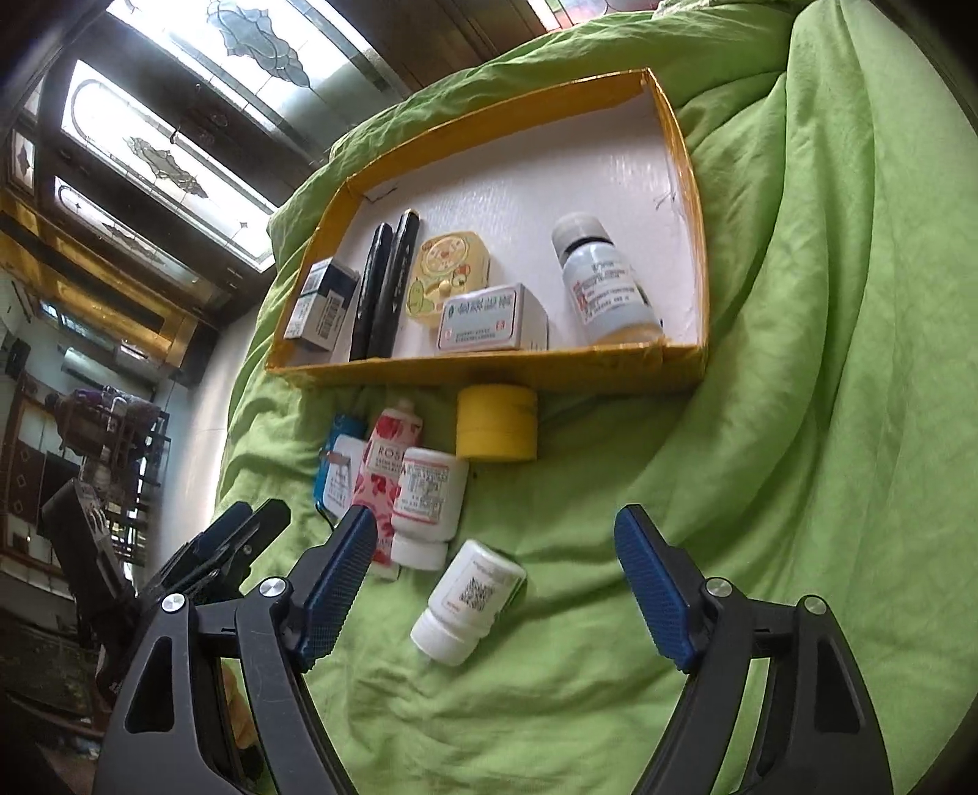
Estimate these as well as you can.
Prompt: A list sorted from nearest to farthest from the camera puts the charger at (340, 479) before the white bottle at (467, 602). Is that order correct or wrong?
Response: wrong

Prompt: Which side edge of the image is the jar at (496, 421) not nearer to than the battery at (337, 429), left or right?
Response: left

